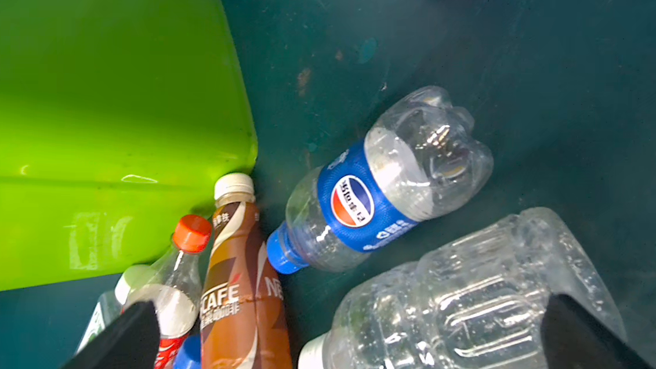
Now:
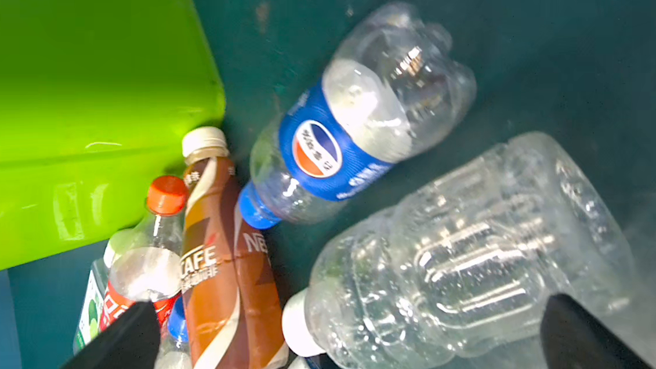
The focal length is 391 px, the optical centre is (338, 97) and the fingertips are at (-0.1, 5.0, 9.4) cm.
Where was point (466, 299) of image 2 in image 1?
[479, 344]
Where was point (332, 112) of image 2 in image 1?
[370, 170]
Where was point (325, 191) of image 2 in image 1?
[354, 241]
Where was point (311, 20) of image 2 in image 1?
[348, 90]
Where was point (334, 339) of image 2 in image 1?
out of view
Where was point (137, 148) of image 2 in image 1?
[169, 185]
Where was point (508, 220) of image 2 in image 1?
[519, 278]
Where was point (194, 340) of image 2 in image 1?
out of view
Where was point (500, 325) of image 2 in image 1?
out of view
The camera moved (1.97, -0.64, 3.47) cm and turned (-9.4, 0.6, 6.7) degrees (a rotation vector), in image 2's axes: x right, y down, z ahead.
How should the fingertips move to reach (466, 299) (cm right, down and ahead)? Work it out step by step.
Same point in image 1: (479, 344)
Lens distortion: small
Without the rotation = (479, 344) rotated by (9.4, -0.6, -6.7) degrees = (485, 246)
Disparity in y = 246 - 299 = -53 px
Pixels from centre = 246 - 97 = 149 px
Depth = (focal length · move down - pixels from centre · move ahead) / disparity = (391 · (-0.64) - 149 · 3.47) / (-53) = (-250.24 - 517.03) / (-53) = -767.27 / (-53) = 14.5 cm
Right of the camera ≈ 4.7 cm
Down from the camera ≈ 7.0 cm
Offset = (right, down, depth) - fingertips = (4.7, 7.0, 14.5) - (-0.1, 5.0, 9.4) = (4.8, 2.0, 5.1) cm
Is that point where the fingertips would close? no
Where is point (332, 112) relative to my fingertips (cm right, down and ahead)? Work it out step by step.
Same point in image 1: (370, 170)
Lens distortion: small
Without the rotation = (370, 170) rotated by (9.4, -0.6, -6.7) degrees = (370, 101)
Disparity in x = 370 - 332 = 38 px
Pixels from centre = 370 - 338 = 32 px
Depth = (focal length · move right - pixels from centre · move ahead) / disparity = (391 · 1.97 - 32 · 3.47) / 38 = (770.27 - 111.04) / 38 = 659.23 / 38 = 17.3 cm
Right of the camera = (x - centre x) · depth / focal length = (332 - 338) · 17.3 / 391 = -0.3 cm
Down from the camera = (y - centre y) · depth / focal length = (112 - 97) · 17.3 / 391 = 0.7 cm
Offset = (right, down, depth) - fingertips = (-0.3, 0.7, 17.3) - (-0.1, 5.0, 9.4) = (-0.2, -4.3, 7.9) cm
Is that point where the fingertips would close? no
